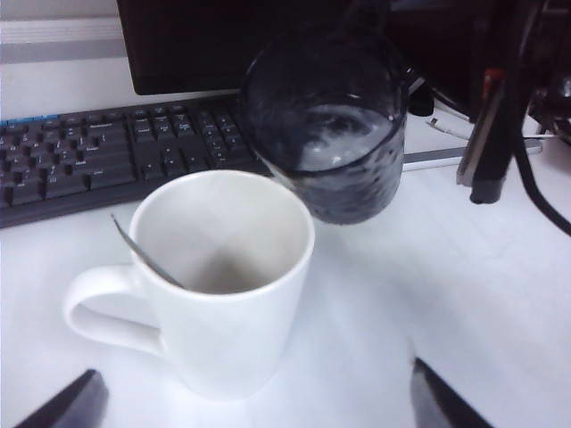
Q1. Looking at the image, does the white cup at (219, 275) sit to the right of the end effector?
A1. No

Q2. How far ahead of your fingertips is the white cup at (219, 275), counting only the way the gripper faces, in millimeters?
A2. 147

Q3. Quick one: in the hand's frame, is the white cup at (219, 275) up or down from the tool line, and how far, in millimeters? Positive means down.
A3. 84

